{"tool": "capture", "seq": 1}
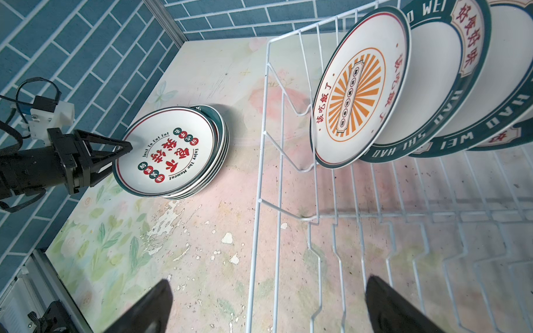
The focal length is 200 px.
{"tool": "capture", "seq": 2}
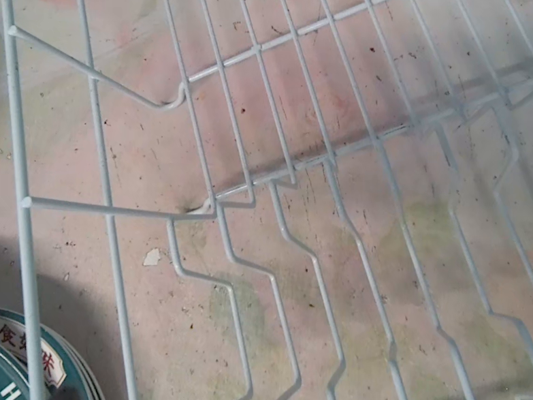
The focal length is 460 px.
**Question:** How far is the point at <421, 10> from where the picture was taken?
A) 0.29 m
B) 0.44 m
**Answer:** A

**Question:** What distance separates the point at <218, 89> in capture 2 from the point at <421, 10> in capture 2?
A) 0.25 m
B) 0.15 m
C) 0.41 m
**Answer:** B

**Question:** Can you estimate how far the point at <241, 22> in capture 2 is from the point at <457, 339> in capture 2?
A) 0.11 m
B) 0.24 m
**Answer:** B

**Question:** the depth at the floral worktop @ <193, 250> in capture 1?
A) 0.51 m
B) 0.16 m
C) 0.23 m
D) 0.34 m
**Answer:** D

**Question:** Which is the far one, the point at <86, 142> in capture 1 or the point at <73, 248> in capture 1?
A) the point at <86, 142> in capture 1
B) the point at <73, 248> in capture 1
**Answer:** B

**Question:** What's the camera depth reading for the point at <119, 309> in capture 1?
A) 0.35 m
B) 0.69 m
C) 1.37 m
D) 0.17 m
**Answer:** A

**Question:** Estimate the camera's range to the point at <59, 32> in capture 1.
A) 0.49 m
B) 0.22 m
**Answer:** A

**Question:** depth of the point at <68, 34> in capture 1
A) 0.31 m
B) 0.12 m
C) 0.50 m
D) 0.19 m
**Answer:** C

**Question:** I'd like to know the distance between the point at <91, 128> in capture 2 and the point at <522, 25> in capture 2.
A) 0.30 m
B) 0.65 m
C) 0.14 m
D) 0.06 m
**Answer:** A

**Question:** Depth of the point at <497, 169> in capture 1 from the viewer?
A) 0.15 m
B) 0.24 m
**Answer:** B

